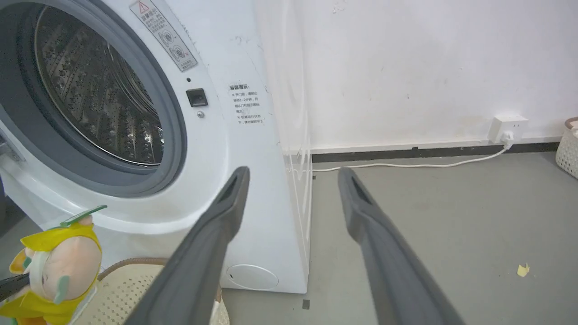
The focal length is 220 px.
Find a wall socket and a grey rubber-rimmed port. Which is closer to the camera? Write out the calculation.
Wall socket: pixel (512, 123), depth ≈ 71.4 cm
Grey rubber-rimmed port: pixel (109, 176), depth ≈ 42.3 cm
Comparison: 42.3 < 71.4
Answer: grey rubber-rimmed port
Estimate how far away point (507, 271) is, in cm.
48.1
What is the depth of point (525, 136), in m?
0.756
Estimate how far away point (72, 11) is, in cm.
23.0
